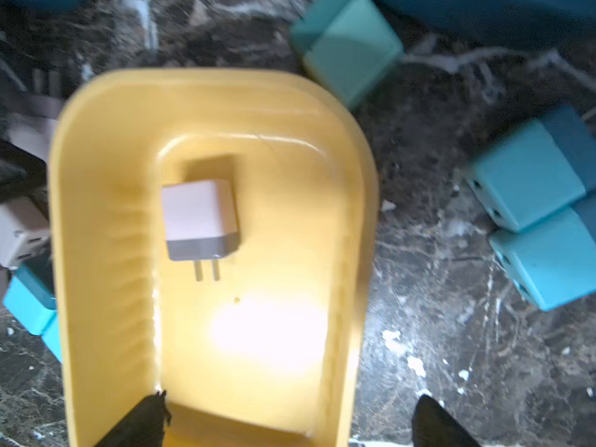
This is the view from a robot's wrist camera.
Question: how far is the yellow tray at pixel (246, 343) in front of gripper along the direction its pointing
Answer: Close to 99 millimetres.

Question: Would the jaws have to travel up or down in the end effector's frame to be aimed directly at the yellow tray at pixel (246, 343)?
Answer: Move the gripper down.

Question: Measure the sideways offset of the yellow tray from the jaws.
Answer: From here, 29 millimetres left.

